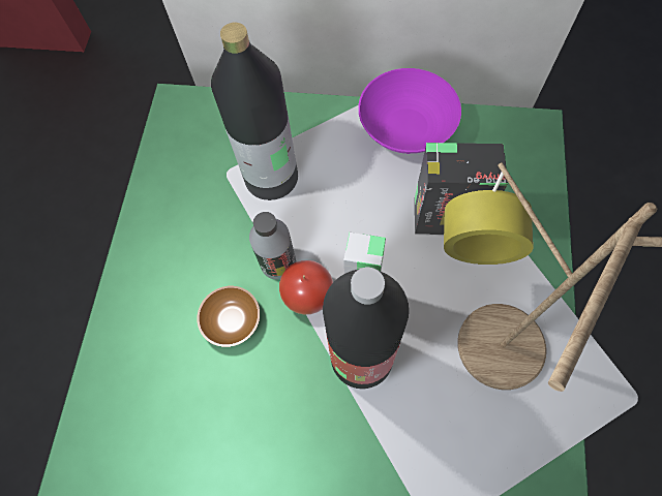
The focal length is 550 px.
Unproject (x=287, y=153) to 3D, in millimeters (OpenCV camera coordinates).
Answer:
(-63, -136, 791)

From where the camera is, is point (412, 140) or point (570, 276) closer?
point (570, 276)

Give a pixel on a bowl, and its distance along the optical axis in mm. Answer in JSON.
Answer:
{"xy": [228, 316], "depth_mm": 800}

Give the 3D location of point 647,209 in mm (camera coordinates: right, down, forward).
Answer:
(220, -27, 382)

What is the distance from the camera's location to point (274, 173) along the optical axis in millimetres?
807

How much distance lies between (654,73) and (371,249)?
199.7 centimetres

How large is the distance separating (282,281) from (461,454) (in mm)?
329

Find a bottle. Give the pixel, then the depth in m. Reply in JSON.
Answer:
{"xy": [364, 326], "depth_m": 0.520}

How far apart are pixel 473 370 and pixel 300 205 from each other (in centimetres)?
36.0

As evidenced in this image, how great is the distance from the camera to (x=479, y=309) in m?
0.781

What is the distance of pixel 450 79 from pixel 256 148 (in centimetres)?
53.7

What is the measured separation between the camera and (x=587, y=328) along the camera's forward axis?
1.133 ft

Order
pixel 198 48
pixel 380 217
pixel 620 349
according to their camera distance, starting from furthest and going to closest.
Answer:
pixel 620 349, pixel 198 48, pixel 380 217

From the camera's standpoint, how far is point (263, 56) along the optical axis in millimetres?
655

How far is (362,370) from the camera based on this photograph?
632 millimetres

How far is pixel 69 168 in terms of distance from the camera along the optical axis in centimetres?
201.8

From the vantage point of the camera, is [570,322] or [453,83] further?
[453,83]

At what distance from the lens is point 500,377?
0.742 metres

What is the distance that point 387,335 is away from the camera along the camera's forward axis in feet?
1.755
